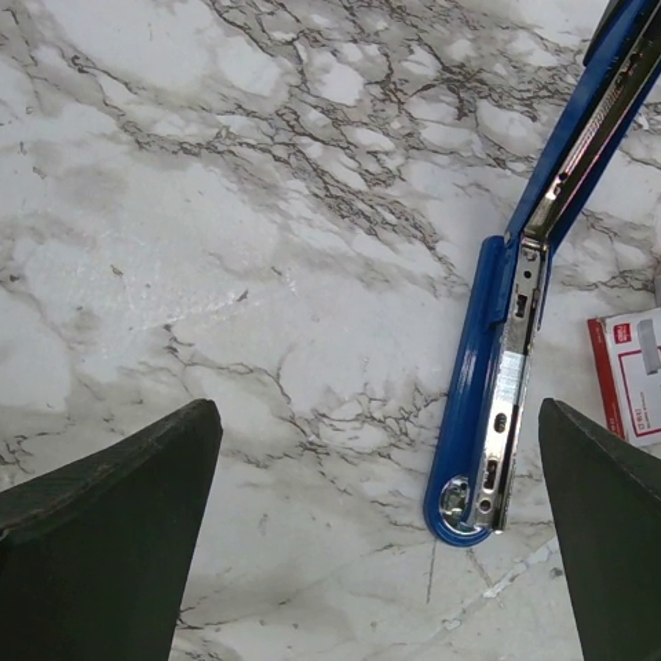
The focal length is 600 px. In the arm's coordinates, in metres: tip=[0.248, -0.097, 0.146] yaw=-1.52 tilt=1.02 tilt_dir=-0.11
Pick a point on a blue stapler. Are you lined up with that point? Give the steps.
Blue stapler: at (642, 28)
Where the gripper would land if lowered vertically: (316, 412)
Gap right in the picture ≈ 0.110 m
Gap up in the picture ≈ 0.145 m
Picture right, in the arm's axes = (cos(yaw), sin(yaw)) = (cos(-1.52), sin(-1.52)) = (0.051, -0.999)
Picture up, in the arm's axes = (-sin(yaw), cos(yaw)) = (0.999, 0.051)
Move = gap right × picture right + gap up × picture up = 0.110 × (0.051, -0.999) + 0.145 × (0.999, 0.051) = (0.150, -0.102) m
New position = tip + move = (0.248, -0.097) + (0.150, -0.102) = (0.398, -0.199) m
Distance to move = √(0.150² + (-0.102)²) = 0.181 m
Lined up (within 0.02 m)? 0.181 ≥ 0.02, so no
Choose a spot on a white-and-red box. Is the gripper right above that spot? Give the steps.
White-and-red box: at (630, 336)
Where the gripper would land if lowered vertically: (316, 412)
Gap right in the picture ≈ 0.156 m
Gap up in the picture ≈ 0.037 m
Picture right, in the arm's axes = (cos(yaw), sin(yaw)) = (cos(-1.52), sin(-1.52)) = (0.051, -0.999)
Picture up, in the arm's axes = (-sin(yaw), cos(yaw)) = (0.999, 0.051)
Move = gap right × picture right + gap up × picture up = 0.156 × (0.051, -0.999) + 0.037 × (0.999, 0.051) = (0.045, -0.154) m
New position = tip + move = (0.248, -0.097) + (0.045, -0.154) = (0.293, -0.251) m
Distance to move = √(0.045² + (-0.154)²) = 0.160 m
Lined up (within 0.02 m)? 0.160 ≥ 0.02, so no
